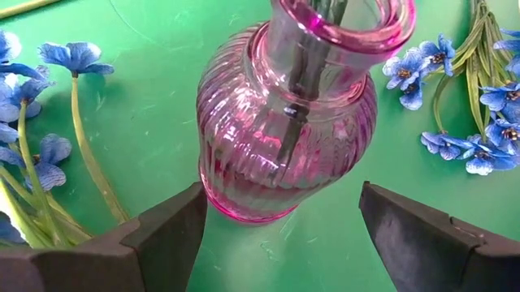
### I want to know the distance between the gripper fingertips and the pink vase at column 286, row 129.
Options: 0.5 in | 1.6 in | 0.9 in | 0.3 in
1.6 in

